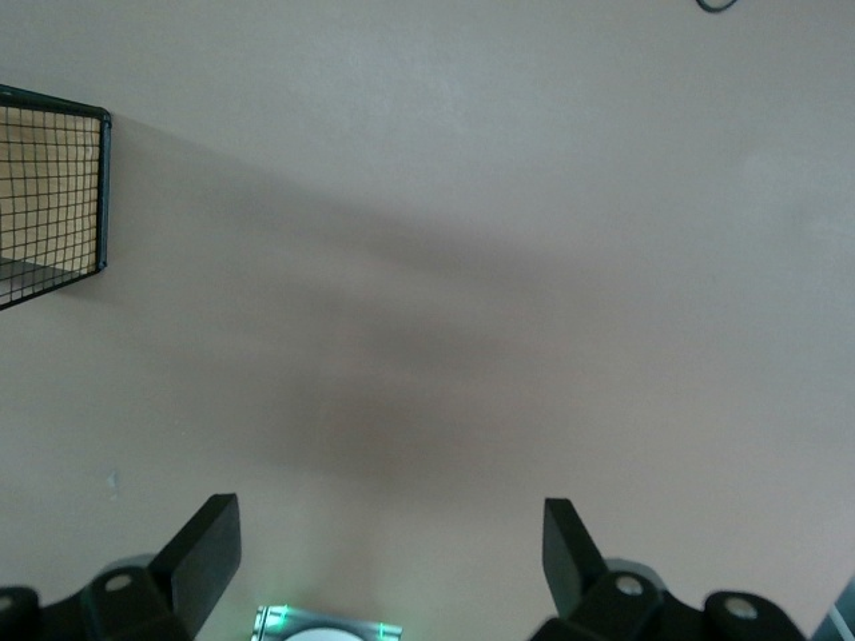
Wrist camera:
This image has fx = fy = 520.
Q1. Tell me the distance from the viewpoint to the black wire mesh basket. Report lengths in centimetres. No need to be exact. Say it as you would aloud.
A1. forty-four centimetres

